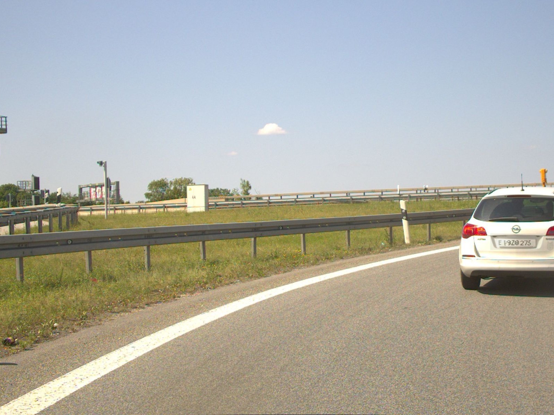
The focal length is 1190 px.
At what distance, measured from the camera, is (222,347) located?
11.4 meters

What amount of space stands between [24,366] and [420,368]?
11.0ft

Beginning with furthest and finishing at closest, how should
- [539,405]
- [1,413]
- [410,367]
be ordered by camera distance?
[410,367], [539,405], [1,413]

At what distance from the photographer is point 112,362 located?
1032 centimetres

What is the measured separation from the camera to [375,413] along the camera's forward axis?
816 centimetres

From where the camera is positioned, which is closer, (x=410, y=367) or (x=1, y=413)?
(x=1, y=413)

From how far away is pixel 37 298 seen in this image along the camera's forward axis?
47.3 feet

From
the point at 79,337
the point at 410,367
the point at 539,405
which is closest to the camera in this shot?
the point at 539,405

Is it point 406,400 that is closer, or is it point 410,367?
point 406,400

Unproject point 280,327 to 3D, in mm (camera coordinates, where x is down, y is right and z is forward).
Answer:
(1297, 39, 12885)

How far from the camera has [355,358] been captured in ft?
35.7

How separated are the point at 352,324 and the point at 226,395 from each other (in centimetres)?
467

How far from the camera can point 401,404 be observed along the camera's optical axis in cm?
850

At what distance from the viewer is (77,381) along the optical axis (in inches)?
366

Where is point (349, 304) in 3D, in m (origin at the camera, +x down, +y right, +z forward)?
(1.25, 0.93, 15.32)

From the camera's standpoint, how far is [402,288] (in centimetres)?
1759

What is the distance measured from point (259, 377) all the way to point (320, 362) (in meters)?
1.00

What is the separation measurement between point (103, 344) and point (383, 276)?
902 centimetres

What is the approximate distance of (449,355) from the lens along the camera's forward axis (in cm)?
1105

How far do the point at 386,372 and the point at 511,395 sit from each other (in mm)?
1314

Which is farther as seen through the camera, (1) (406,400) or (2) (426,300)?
(2) (426,300)

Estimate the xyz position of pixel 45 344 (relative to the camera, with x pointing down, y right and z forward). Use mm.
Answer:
(1285, -2178, 11217)

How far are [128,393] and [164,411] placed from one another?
2.59 ft
